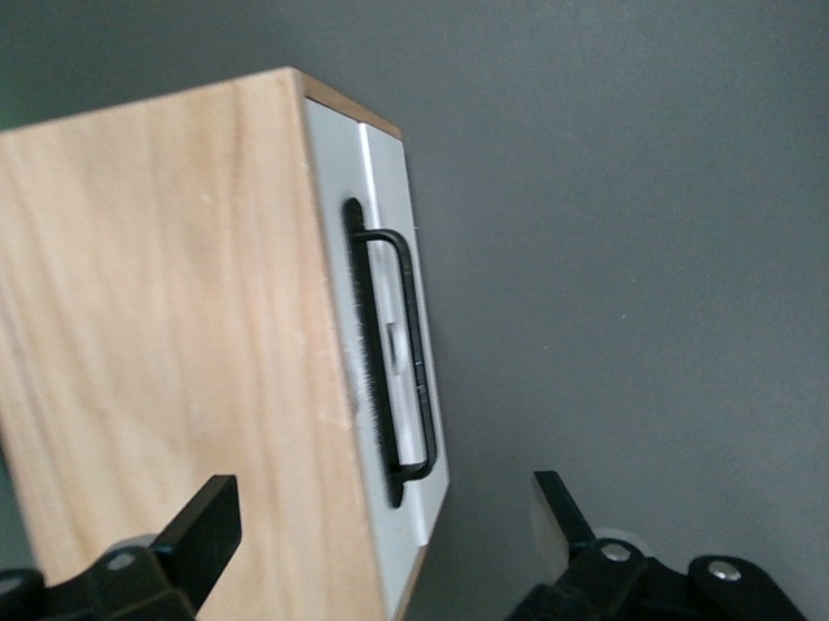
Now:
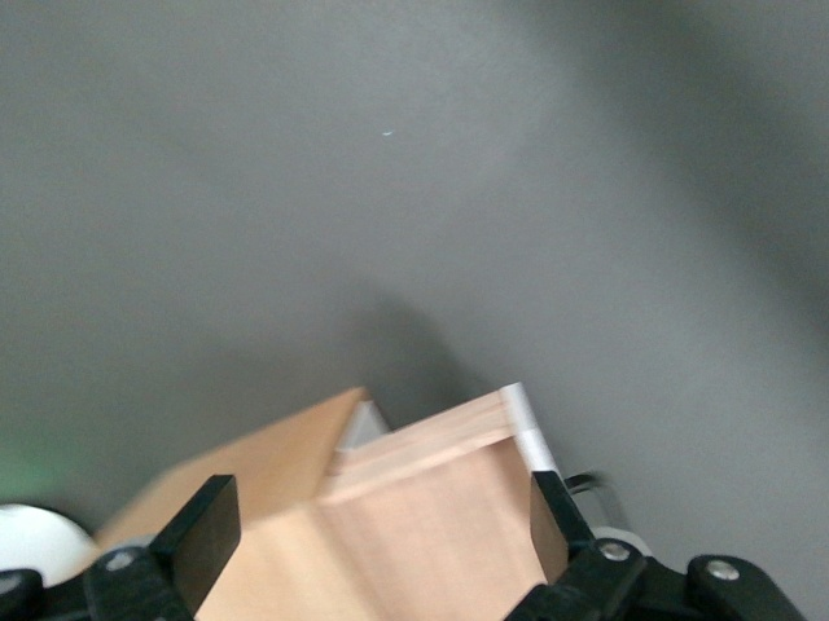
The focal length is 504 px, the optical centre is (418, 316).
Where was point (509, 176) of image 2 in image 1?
out of view
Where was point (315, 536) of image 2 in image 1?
[292, 105]
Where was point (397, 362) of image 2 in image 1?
[447, 112]
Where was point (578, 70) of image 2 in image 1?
out of view
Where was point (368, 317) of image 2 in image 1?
[436, 45]
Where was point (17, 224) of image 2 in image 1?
out of view
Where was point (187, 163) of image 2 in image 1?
out of view
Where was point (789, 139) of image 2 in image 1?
out of view
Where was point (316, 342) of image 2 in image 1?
[368, 59]
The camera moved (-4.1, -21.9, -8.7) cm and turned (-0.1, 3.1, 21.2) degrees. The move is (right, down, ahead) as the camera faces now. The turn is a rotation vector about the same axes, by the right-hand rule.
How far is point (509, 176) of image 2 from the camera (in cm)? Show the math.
In image 1: out of view, so can't triangulate
Depth by eye ≈ 46.2 cm
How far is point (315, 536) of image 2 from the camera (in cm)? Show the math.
In image 1: (292, 105)
Lens distortion: small
Corrected for the turn = (292, 105) rotated by (0.1, -3.1, -21.2) degrees = (193, 166)
Disparity in y = 166 − 536 = -370 px
Pixels from centre = 166 − 316 = -150 px
Depth = (focal length × move down − pixels from centre × move ahead) ÷ disparity = (504 × (-21.9) − (-150) × (-8.7)) ÷ (-370) = (-11037.6 − 1305) ÷ (-370) = -12342.6 ÷ (-370) = 33.4 cm
